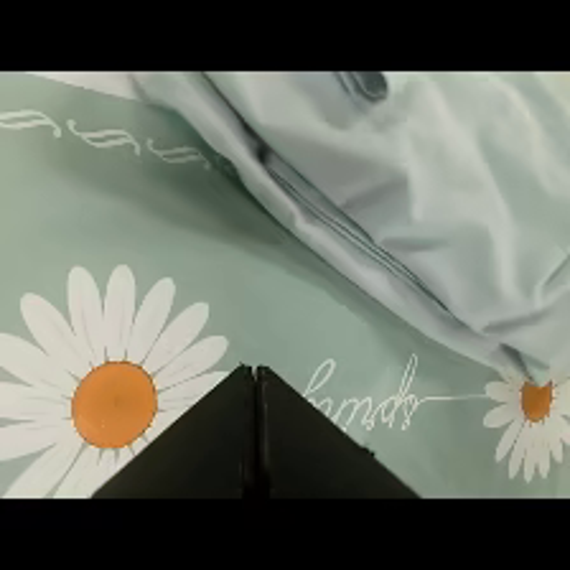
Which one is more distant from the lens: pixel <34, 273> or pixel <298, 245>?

pixel <298, 245>

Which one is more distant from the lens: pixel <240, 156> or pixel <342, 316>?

pixel <342, 316>

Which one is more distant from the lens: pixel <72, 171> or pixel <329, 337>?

pixel <329, 337>

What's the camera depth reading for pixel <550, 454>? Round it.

45 cm

